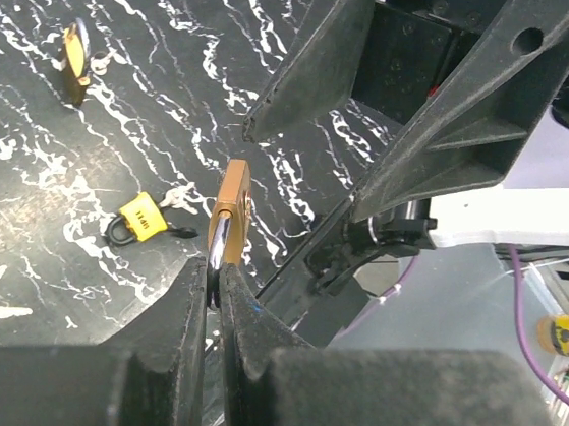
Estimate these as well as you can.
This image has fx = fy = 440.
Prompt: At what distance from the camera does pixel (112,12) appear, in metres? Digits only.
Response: 0.529

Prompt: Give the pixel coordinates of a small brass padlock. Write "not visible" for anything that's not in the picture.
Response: (233,209)

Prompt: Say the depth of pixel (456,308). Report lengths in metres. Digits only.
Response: 0.767

